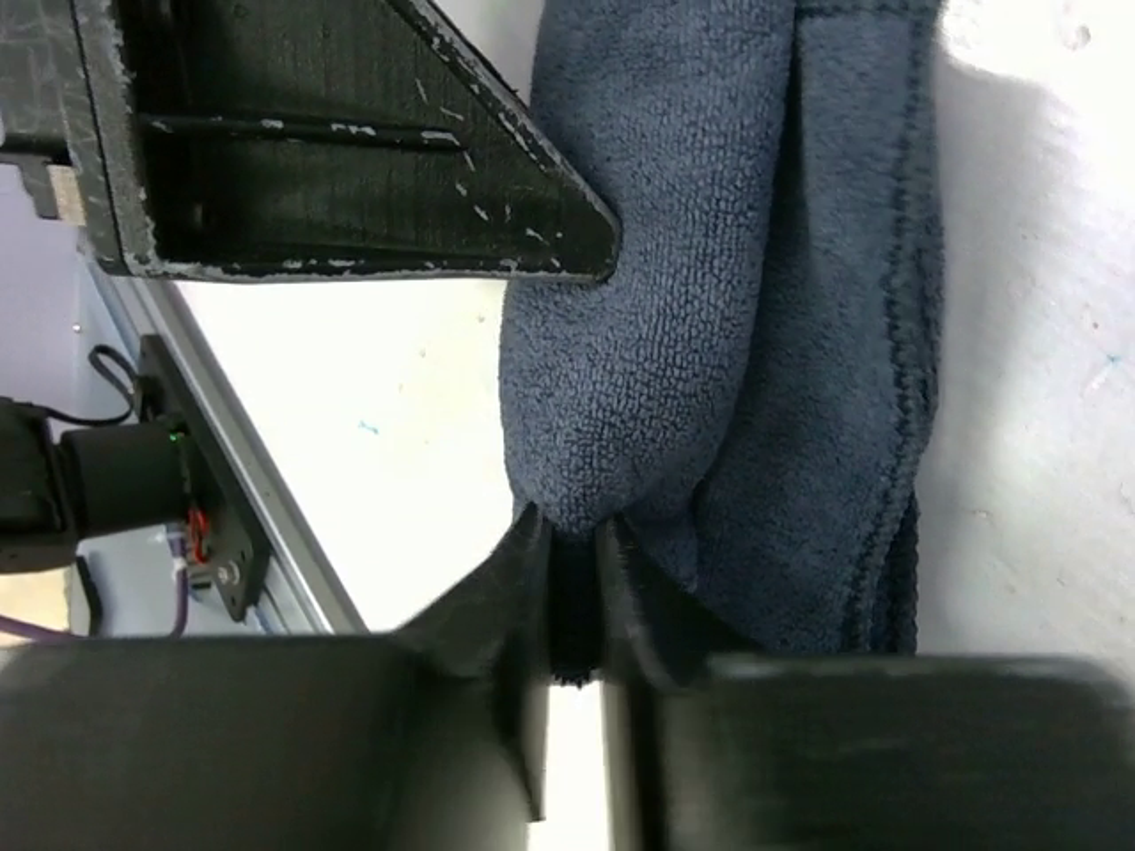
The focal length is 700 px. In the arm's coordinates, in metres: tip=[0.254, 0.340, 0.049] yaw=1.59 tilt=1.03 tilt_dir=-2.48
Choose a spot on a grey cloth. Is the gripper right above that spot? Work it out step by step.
Grey cloth: pixel (731, 398)
Where the gripper would land: (686, 493)
Error right in the image ≈ 0.029 m
Error up in the image ≈ 0.027 m
Image right, in the arm's axes = (cos(yaw), sin(yaw)) = (cos(1.59), sin(1.59)) = (-0.019, 1.000)
Image up, in the arm's axes = (-sin(yaw), cos(yaw)) = (-1.000, -0.019)
Move = error right * image right + error up * image up = 0.029 * (-0.019, 1.000) + 0.027 * (-1.000, -0.019) = (-0.028, 0.028) m
Target = tip + move = (0.254, 0.340) + (-0.028, 0.028) = (0.226, 0.368) m
Distance to move = sqrt((-0.028)^2 + 0.028^2) = 0.040 m
Lined up (within 0.02 m)? 0.040 >= 0.02, so no
